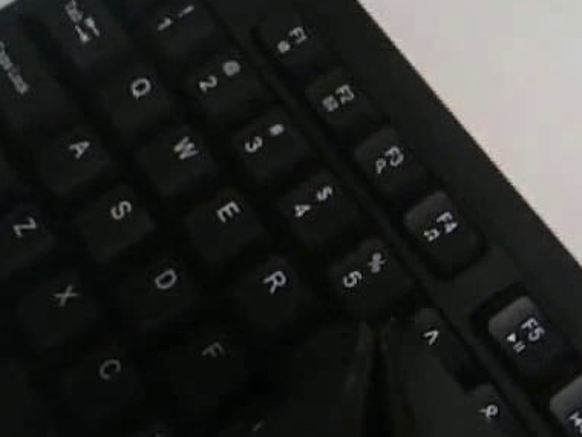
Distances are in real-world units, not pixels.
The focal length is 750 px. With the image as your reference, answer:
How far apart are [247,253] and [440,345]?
4.6cm

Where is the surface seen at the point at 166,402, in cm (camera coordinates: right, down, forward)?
(-2.5, 3.7, 15.9)

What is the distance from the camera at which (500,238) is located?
161mm

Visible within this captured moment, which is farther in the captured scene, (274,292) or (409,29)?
(409,29)

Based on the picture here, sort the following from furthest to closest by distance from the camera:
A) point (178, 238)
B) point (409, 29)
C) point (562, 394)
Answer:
point (409, 29), point (178, 238), point (562, 394)

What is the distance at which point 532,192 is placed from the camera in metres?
0.178

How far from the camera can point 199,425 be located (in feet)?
0.513

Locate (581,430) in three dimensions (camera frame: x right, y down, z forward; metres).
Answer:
(0.057, 0.042, 0.146)

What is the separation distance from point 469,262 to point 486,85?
53 millimetres

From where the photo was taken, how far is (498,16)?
19.4 centimetres

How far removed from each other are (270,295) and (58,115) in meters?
0.066

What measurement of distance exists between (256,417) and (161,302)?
0.104 ft

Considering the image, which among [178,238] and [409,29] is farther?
[409,29]

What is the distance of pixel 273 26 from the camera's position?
0.180 meters

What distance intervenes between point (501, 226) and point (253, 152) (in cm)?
5.8

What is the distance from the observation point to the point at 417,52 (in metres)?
0.192

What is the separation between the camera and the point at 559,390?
0.489ft

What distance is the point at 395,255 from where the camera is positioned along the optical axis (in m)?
0.162

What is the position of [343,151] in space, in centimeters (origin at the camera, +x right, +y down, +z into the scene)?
(1.2, -1.5, 17.0)

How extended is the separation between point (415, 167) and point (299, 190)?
0.026m

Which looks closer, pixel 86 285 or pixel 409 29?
pixel 86 285

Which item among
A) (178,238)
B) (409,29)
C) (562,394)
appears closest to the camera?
(562,394)

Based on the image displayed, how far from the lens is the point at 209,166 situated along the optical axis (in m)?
0.172
